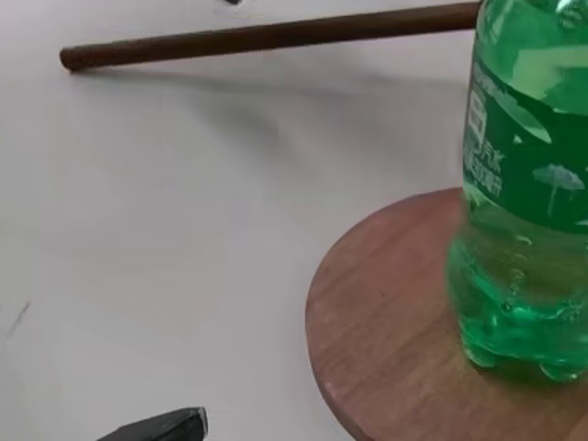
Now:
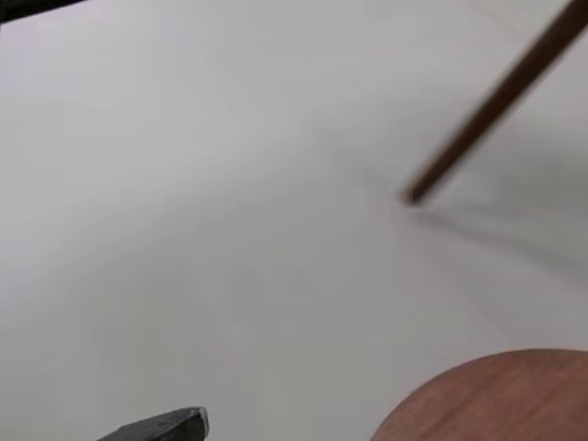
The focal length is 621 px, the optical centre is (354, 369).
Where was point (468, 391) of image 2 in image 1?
[409, 221]
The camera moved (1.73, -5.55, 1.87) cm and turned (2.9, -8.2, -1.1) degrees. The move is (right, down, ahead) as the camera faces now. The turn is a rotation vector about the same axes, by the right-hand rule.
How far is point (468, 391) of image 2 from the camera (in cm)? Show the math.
In image 1: (409, 221)
Lens distortion: small
With the camera's turn undone = (409, 221) rotated by (-2.9, 8.2, 1.1) degrees = (502, 253)
Disparity in y = 253 - 391 = -138 px
Pixels from centre = 253 - 369 = -116 px
Depth = (focal length · move down - pixels from centre · move ahead) / disparity = (621 · (-5.55) - (-116) · 1.87) / (-138) = (-3446.55 - (-216.92)) / (-138) = -3229.63 / (-138) = 23.4 cm
